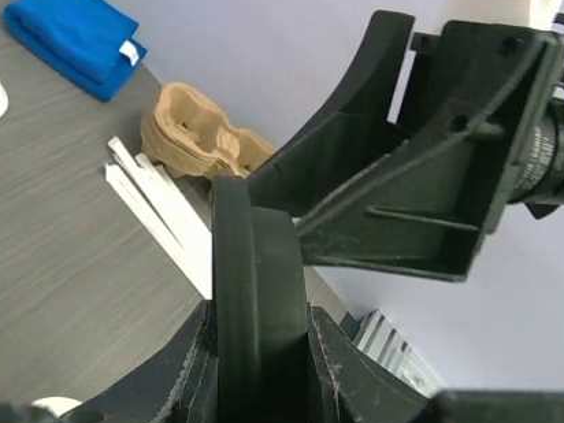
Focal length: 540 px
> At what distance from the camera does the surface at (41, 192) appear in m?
0.585
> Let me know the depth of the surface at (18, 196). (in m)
0.564
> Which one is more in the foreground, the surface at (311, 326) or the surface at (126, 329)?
surface at (311, 326)
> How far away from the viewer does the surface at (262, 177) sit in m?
0.243
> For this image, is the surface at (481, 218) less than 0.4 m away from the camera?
Yes
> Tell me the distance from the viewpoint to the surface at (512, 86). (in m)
0.198
